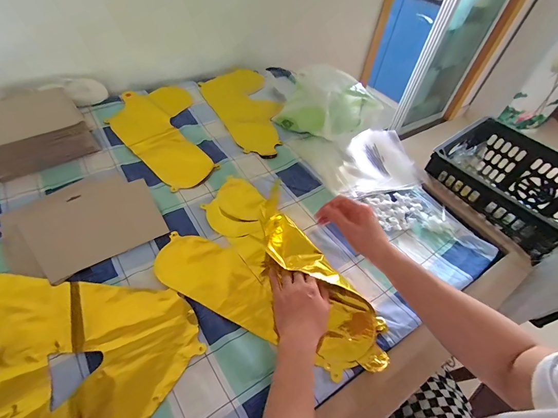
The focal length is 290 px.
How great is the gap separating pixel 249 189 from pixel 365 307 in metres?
0.318

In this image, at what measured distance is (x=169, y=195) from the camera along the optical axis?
1.938ft

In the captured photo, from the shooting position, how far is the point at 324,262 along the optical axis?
0.508 m

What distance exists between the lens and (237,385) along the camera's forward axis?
0.390 meters

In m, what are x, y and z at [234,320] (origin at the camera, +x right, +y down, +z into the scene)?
(-0.067, 0.169, 0.437)

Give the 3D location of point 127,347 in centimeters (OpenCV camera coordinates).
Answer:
(-20.7, 19.0, 39.6)

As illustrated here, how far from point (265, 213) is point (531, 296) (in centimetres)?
63.8

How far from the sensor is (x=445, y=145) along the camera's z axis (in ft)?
2.383

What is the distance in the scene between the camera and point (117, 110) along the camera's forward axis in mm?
757

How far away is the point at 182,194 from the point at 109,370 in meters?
0.322

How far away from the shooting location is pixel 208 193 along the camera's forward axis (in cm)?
60.1

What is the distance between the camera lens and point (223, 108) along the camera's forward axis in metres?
0.845

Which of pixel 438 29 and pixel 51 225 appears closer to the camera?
pixel 51 225

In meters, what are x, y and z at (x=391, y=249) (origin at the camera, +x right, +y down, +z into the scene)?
(0.161, 0.058, 0.416)

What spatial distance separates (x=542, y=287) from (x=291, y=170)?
61.4 cm

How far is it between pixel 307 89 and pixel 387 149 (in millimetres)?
252

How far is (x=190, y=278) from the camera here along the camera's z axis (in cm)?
46.7

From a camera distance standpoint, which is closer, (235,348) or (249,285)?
(235,348)

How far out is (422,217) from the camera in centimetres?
61.7

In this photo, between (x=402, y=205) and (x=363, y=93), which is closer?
(x=402, y=205)

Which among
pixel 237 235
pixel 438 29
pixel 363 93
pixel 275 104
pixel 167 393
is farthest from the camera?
pixel 438 29

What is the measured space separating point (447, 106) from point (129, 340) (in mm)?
2529

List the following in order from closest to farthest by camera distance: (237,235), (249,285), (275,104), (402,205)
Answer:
(249,285) < (237,235) < (402,205) < (275,104)
